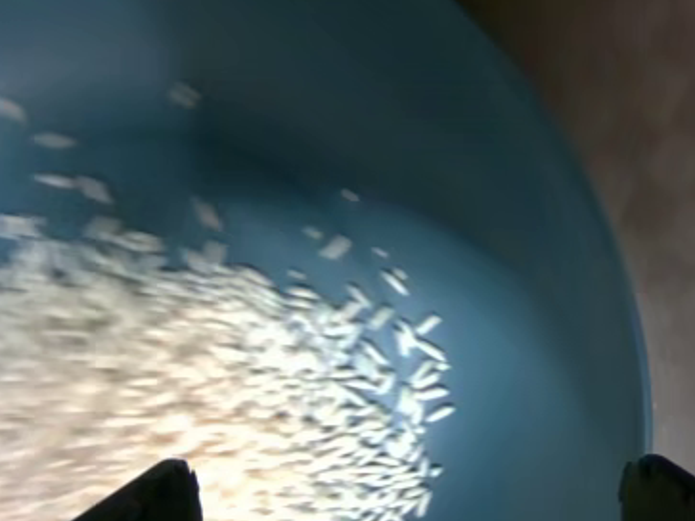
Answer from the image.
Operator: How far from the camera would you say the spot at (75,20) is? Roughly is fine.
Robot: 14cm
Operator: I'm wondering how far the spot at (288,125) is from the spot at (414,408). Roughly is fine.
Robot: 8cm
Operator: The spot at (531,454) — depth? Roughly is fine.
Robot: 15cm
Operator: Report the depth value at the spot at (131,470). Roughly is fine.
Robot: 16cm
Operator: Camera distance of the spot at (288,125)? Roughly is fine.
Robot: 14cm
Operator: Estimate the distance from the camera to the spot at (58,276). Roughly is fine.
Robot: 16cm
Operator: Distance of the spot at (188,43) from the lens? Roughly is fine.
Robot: 14cm
